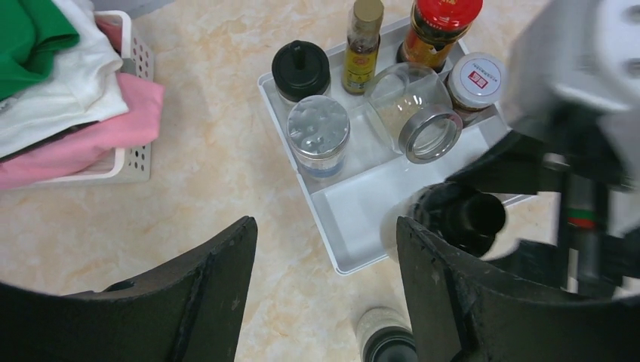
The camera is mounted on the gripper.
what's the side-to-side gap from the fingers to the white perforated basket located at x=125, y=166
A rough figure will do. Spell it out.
Twenty-three centimetres left.
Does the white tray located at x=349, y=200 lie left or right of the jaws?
Right.
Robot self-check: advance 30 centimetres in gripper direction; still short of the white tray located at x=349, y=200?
No.
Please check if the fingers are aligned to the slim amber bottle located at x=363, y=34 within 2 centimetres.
No.
